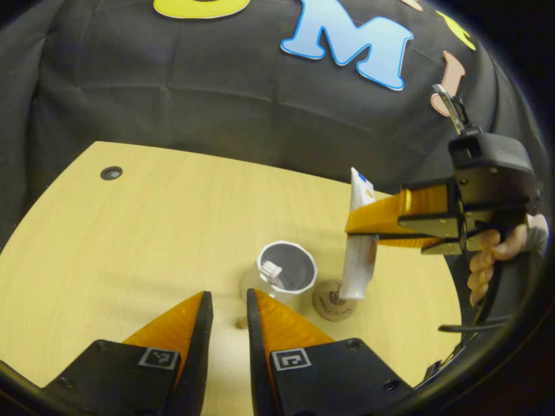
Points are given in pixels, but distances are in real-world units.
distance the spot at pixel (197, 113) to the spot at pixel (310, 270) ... 51.2 centimetres
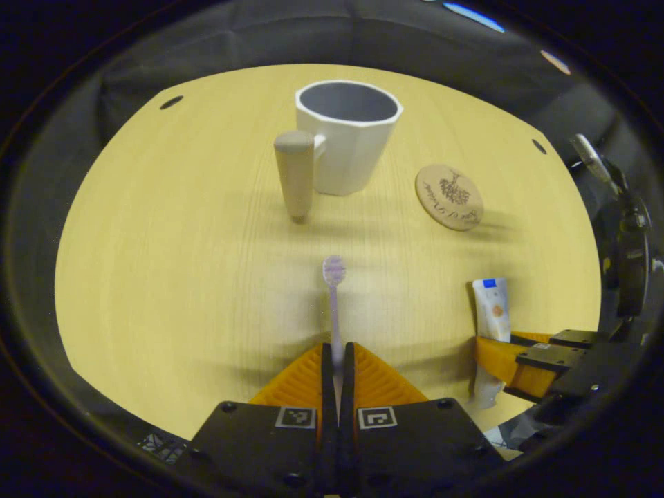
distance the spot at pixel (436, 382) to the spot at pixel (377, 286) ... 13.5 centimetres
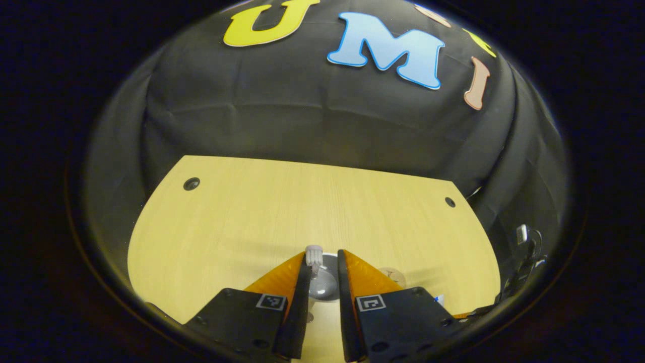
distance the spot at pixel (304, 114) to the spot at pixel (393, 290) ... 48.6 centimetres
